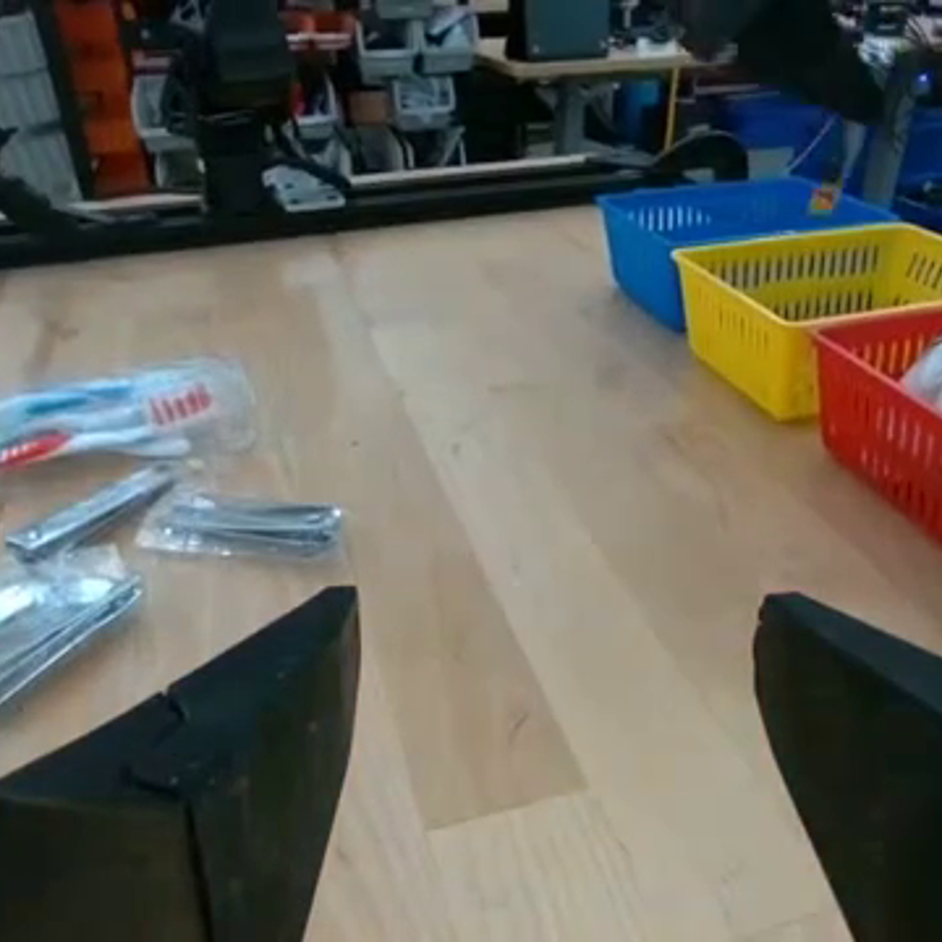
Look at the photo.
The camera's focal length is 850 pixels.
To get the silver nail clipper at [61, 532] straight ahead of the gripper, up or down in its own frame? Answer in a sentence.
To aim directly at the silver nail clipper at [61, 532], the end effector must shift, in its own frame, down.

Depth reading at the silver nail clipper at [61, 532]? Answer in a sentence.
The camera sees the silver nail clipper at [61, 532] at a depth of 12.9 inches.

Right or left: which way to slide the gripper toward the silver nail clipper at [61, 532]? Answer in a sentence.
Horizontally, the silver nail clipper at [61, 532] is offset from the gripper to the left.

